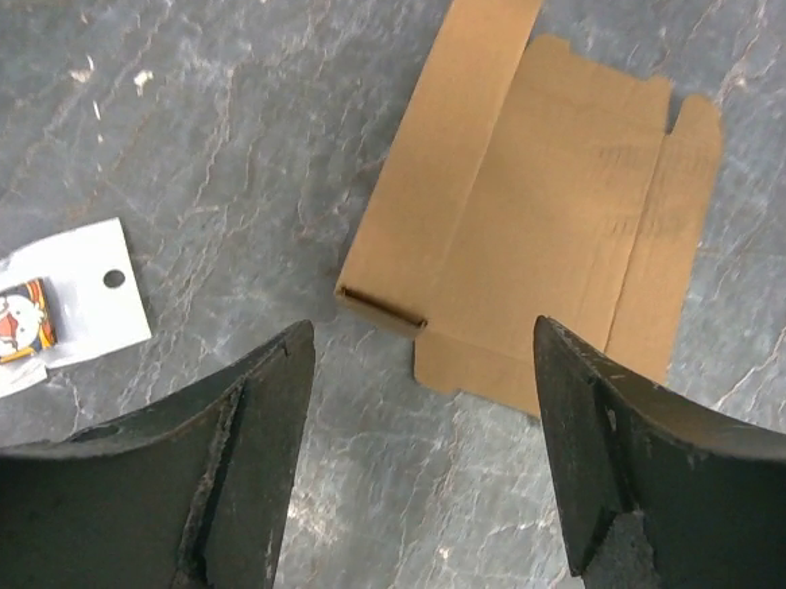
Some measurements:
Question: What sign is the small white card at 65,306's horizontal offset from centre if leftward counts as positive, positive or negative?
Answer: positive

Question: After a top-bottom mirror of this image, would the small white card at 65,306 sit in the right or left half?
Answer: left

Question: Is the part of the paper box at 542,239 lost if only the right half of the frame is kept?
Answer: no

